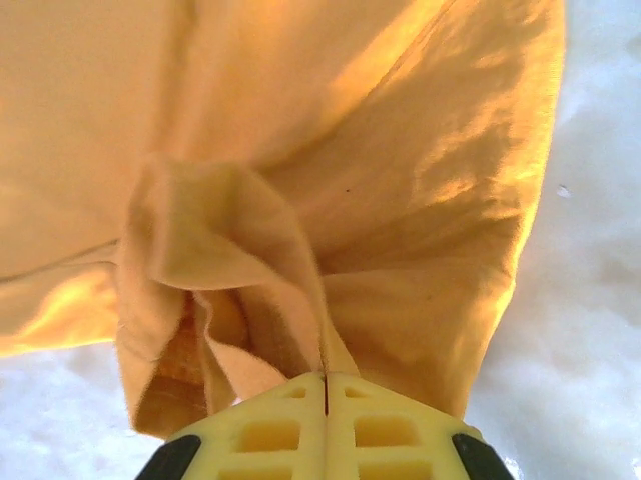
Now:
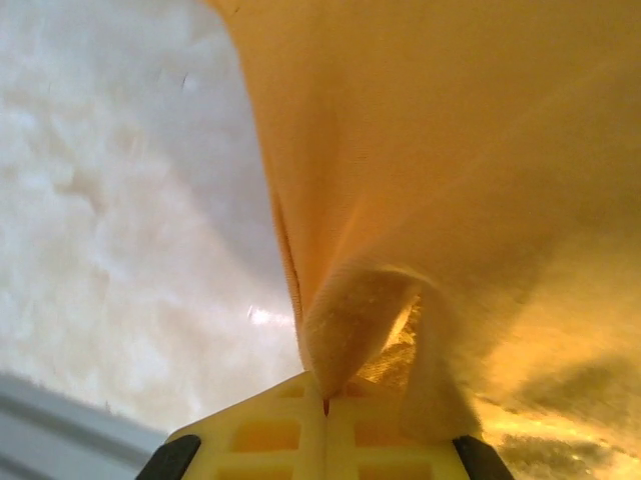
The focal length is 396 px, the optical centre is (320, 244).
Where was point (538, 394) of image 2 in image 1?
out of view
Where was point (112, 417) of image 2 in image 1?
out of view
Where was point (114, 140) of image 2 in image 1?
[94, 464]
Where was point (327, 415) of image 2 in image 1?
on the gripper
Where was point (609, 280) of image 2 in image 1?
out of view
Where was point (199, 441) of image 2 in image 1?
on the gripper
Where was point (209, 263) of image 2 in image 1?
out of view
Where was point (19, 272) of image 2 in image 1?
out of view
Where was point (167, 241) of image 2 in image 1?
out of view
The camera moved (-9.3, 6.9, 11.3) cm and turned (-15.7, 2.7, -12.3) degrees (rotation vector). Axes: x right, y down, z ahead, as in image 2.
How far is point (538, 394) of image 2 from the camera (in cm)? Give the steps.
Same point in image 1: out of view, so can't triangulate
Estimated depth ≈ 8.9 cm
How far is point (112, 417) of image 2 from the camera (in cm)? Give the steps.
Same point in image 1: out of view, so can't triangulate
Estimated depth ≈ 15.1 cm
